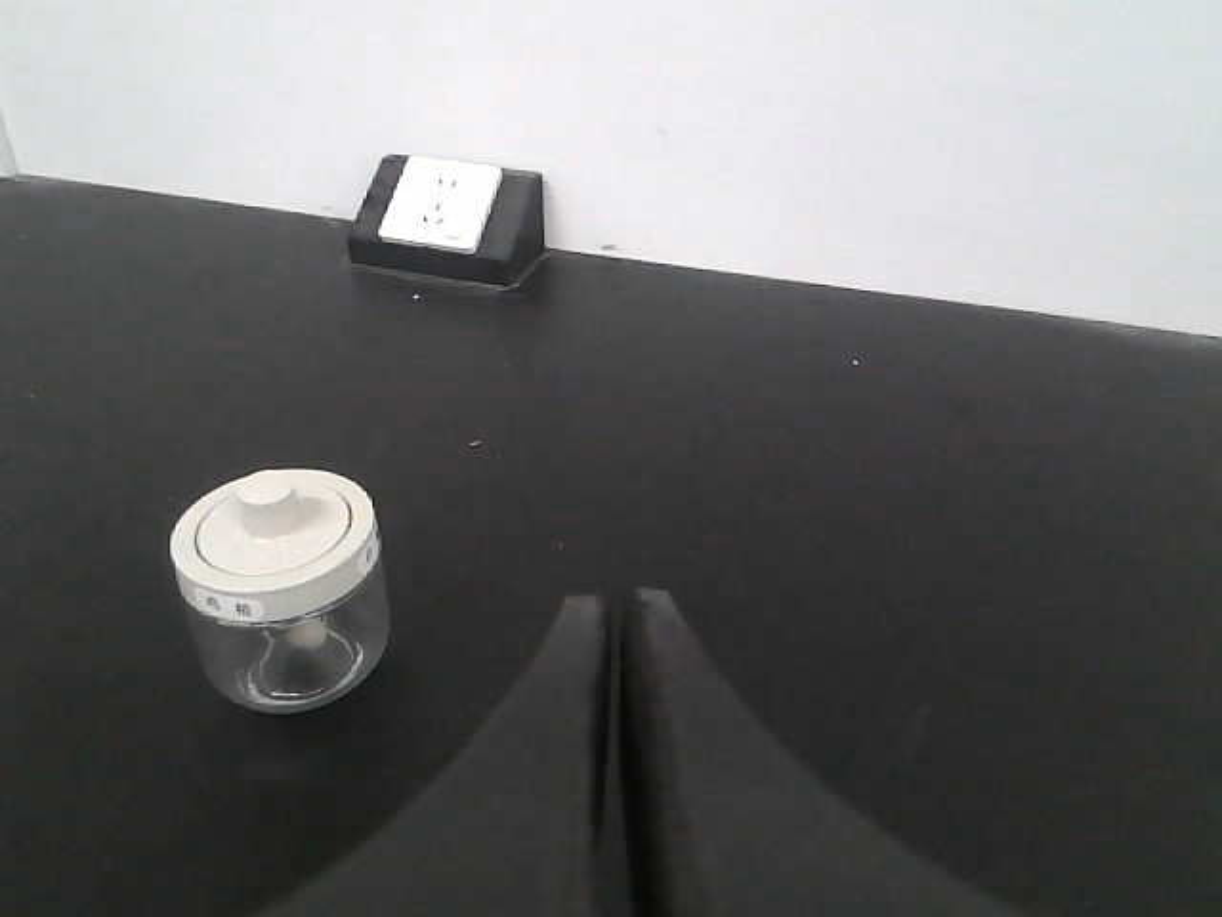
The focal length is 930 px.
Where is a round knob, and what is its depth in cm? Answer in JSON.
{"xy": [270, 497], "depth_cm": 36.8}
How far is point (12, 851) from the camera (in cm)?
35.2
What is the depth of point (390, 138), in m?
0.826
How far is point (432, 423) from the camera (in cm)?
60.0
